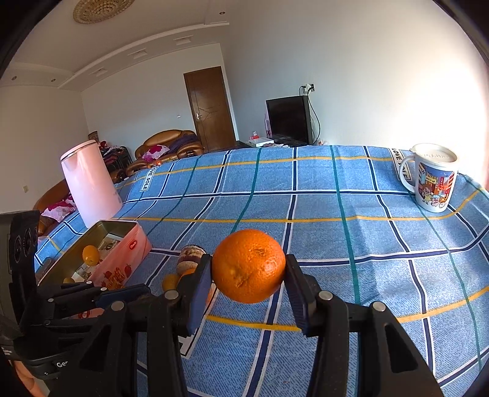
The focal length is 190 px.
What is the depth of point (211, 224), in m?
0.292
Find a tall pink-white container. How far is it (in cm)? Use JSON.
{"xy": [95, 196], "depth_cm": 36.5}
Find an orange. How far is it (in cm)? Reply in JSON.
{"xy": [248, 261], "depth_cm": 9.9}
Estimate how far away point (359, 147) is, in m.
0.328
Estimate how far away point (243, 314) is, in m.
0.155
